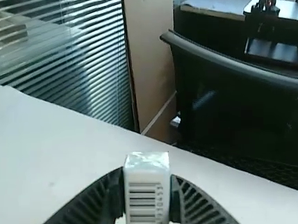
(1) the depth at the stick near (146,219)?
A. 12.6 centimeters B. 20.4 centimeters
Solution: A
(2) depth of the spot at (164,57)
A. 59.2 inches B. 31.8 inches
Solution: A
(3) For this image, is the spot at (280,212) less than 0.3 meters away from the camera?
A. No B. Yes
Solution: A
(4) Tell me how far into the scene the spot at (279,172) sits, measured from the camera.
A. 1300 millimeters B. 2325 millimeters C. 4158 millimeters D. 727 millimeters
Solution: D
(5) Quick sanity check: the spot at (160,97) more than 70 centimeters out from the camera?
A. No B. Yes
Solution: B
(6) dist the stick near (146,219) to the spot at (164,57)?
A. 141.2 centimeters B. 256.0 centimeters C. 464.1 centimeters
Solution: A
